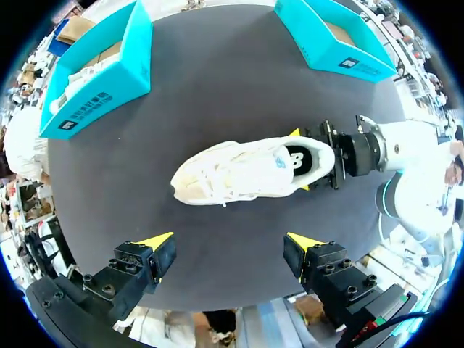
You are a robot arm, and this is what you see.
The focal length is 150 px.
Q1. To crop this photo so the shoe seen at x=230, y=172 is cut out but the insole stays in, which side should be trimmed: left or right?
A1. Left.

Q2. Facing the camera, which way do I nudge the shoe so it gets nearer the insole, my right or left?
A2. Left.

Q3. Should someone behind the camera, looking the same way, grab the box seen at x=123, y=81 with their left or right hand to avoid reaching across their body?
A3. Left.

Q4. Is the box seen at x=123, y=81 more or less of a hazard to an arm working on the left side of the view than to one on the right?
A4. More.

